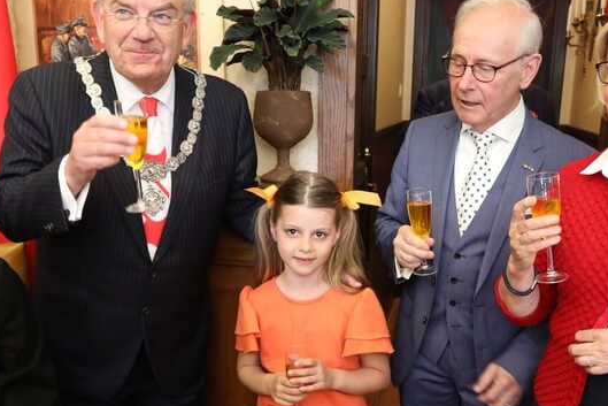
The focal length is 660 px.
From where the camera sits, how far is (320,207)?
1.87m

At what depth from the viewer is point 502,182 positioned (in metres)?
1.77

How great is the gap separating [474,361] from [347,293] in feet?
1.34

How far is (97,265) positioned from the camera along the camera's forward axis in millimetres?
1891

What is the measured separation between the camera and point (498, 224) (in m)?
1.74

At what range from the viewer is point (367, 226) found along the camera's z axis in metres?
4.96

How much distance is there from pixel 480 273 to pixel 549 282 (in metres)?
0.33

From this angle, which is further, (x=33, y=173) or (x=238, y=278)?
(x=238, y=278)

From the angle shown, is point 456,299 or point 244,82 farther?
point 244,82

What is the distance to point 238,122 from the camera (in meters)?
2.10

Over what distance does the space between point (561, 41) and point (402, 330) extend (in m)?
6.54

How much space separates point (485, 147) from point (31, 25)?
221 cm

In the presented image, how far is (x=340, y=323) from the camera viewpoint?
189 centimetres

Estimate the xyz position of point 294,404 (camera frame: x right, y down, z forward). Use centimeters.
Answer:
(-2, 54, 170)

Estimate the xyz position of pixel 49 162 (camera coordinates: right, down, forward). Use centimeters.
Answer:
(-73, -11, 190)

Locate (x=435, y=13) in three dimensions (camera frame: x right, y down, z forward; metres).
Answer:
(1.47, -2.08, 7.75)

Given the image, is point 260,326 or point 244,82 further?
point 244,82

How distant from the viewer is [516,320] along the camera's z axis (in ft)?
5.17

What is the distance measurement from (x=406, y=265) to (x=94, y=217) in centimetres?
89

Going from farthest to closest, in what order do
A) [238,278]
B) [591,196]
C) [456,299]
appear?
[238,278] → [456,299] → [591,196]

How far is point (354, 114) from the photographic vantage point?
2811 mm

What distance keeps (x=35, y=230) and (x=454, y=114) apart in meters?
1.19

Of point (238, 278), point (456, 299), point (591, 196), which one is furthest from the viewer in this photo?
point (238, 278)
